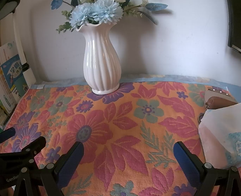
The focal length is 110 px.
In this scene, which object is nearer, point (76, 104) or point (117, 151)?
point (117, 151)

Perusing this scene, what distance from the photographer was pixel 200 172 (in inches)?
1.79

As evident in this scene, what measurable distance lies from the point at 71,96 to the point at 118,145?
0.197 metres

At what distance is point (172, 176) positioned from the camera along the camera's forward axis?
10.1cm

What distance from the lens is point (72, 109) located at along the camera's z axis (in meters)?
0.236

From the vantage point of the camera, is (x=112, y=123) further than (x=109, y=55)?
No

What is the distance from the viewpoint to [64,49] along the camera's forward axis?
1.087 feet

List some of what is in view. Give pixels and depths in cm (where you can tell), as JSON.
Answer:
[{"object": "tissue pack", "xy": [232, 136]}, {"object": "floral cloth", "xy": [127, 127], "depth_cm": 17.9}, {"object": "vase", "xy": [101, 63], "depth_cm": 21.7}]

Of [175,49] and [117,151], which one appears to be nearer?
[117,151]

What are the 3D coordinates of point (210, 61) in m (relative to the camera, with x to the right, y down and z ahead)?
(0.315, -0.144, 0.275)

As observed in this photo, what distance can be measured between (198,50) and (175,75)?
0.421ft

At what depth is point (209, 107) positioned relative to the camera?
160 millimetres

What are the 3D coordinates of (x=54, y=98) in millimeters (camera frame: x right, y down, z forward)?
(-200, -6, 286)

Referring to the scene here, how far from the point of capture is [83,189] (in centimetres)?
9.9

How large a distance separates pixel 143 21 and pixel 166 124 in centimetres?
28.4

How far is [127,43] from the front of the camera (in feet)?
1.001

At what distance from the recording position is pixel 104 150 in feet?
0.482

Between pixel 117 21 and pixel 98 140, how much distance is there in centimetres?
22.0
